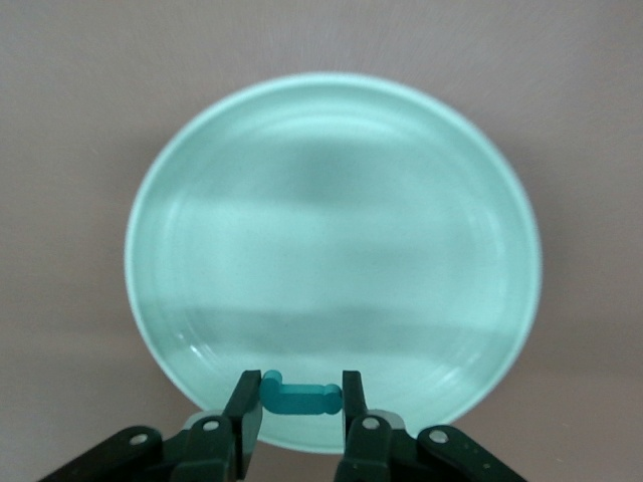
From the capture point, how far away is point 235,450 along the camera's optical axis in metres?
0.120

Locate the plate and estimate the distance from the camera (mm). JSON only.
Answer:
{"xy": [332, 252], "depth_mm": 205}

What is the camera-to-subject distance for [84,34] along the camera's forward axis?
18.0cm

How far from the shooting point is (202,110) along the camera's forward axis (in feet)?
0.618

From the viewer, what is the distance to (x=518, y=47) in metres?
0.173

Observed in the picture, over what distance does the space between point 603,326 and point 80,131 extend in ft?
0.975

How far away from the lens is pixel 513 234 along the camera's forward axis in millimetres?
180

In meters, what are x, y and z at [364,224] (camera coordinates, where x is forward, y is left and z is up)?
(0.199, -0.020, 0.011)

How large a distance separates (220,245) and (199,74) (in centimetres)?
8.4

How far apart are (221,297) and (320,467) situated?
0.138 m

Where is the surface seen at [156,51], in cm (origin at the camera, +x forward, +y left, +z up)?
(18.1, 7.9, 9.1)

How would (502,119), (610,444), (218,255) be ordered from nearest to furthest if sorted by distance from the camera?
(502,119), (218,255), (610,444)

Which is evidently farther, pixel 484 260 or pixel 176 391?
pixel 176 391

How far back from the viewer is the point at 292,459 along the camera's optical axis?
25.8 centimetres

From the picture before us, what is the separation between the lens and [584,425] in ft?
0.777

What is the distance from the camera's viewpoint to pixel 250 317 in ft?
0.720

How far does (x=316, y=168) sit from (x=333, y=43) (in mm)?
57

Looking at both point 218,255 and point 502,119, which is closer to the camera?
point 502,119
